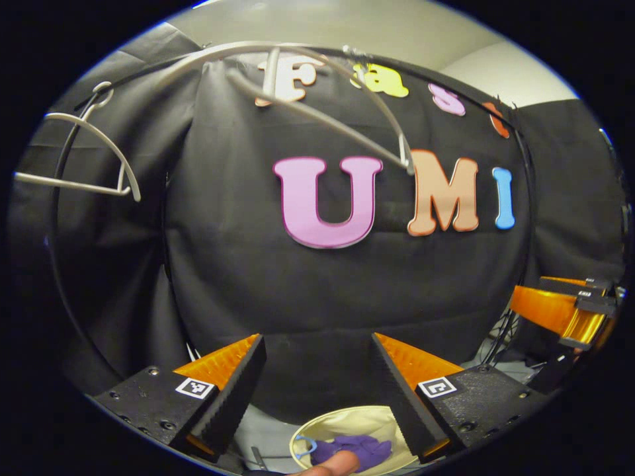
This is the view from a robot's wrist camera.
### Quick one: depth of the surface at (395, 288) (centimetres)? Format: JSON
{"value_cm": 57.5}

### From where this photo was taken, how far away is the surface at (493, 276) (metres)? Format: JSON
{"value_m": 0.575}

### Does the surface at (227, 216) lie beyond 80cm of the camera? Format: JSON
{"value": false}

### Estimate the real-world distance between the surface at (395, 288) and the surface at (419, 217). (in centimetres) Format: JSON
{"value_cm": 24.5}

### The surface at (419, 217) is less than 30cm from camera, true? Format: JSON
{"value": false}

